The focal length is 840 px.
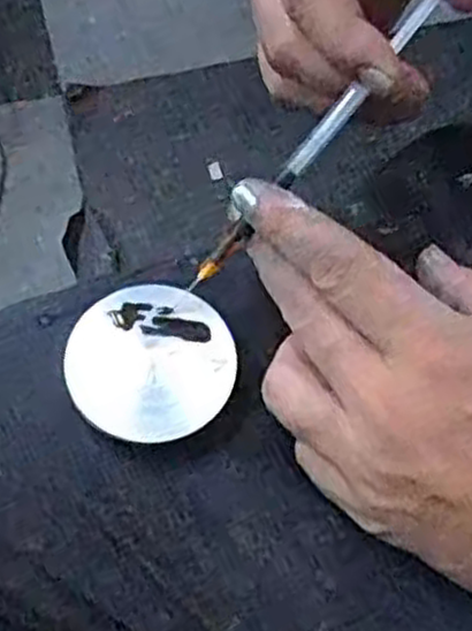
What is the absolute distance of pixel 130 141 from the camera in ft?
3.195

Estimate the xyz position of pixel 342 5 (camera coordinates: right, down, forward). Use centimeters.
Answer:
(3.5, -10.1, 27.0)

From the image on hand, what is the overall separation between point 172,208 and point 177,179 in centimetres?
3.9

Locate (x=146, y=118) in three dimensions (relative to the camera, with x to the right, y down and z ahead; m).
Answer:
(-0.105, -0.234, 0.994)

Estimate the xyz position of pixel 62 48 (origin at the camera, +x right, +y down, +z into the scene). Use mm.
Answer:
(-212, -327, 1031)

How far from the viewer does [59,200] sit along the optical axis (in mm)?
909

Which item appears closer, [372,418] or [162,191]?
[372,418]

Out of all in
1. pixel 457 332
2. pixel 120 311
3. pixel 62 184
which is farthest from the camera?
pixel 62 184

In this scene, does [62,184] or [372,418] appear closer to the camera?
[372,418]

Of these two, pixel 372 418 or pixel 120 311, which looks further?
pixel 120 311

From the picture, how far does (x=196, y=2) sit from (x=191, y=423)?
92.2 centimetres

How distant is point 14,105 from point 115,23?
18.0 cm

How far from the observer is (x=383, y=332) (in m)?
0.258

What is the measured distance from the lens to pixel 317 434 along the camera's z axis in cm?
27.7

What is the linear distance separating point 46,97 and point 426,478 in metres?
0.852

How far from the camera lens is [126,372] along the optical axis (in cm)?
29.5

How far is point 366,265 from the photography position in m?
0.260

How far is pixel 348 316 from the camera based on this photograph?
264 millimetres

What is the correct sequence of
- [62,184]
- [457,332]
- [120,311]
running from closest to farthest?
1. [457,332]
2. [120,311]
3. [62,184]

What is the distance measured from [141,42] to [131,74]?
56 mm

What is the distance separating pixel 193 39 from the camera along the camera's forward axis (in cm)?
105.9

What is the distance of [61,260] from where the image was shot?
87.5 cm

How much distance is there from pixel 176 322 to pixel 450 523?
0.115 m
